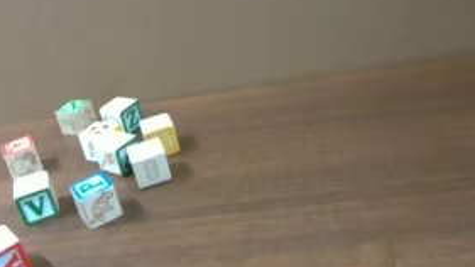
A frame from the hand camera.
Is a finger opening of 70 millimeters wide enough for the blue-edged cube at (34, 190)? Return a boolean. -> true
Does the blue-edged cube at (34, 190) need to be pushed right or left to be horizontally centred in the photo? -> right
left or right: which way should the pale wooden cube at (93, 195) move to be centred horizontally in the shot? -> right
